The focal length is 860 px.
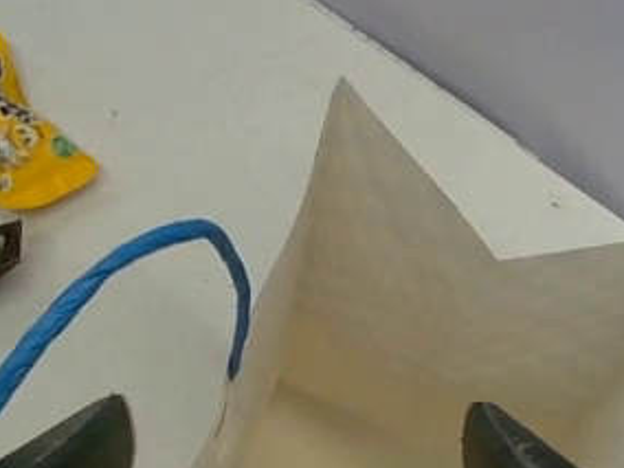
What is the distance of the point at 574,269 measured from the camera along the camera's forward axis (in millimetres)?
280

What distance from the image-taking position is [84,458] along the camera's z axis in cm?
12.2

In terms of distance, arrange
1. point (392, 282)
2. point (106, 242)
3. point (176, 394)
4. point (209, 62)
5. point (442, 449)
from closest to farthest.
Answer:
point (392, 282), point (442, 449), point (176, 394), point (106, 242), point (209, 62)

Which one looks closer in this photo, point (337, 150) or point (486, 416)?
point (486, 416)

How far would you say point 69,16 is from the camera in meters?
0.636

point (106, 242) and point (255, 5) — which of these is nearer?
point (106, 242)

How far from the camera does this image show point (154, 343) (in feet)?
1.686

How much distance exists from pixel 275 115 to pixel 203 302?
15.1 centimetres

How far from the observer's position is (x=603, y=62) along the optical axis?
0.531 m

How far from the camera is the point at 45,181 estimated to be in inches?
21.21

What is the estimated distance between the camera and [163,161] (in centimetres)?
58.0

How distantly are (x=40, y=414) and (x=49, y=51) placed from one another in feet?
0.870

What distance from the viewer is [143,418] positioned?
0.489 meters

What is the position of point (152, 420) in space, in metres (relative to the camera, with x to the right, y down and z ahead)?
(-0.092, 0.108, 0.490)

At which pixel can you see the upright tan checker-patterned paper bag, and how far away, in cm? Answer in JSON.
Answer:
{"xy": [508, 339], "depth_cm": 32.8}

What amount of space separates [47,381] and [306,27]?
318 mm

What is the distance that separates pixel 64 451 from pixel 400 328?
25.1cm

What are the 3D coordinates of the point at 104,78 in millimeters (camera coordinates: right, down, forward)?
(-143, -106, 611)
